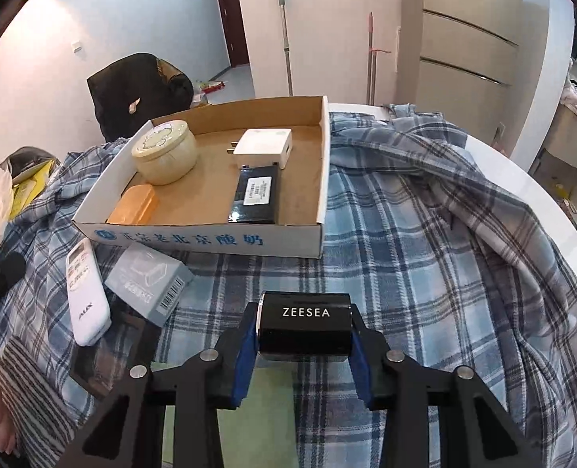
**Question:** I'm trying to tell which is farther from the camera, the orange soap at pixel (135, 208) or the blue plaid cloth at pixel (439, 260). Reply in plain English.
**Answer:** The orange soap lies farther out.

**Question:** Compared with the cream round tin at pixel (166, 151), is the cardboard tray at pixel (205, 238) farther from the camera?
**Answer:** no

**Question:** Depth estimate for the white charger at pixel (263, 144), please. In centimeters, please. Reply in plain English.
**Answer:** 22.2 cm from the camera.

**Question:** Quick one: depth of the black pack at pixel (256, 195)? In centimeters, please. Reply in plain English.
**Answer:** Looks like 18.7 cm.

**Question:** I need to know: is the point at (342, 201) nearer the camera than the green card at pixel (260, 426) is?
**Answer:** no

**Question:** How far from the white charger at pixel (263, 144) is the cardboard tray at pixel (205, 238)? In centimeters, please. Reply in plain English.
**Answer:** It comes to 11.3 cm.

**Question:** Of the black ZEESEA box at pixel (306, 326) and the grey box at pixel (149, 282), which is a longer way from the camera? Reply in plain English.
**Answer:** The grey box, by depth.

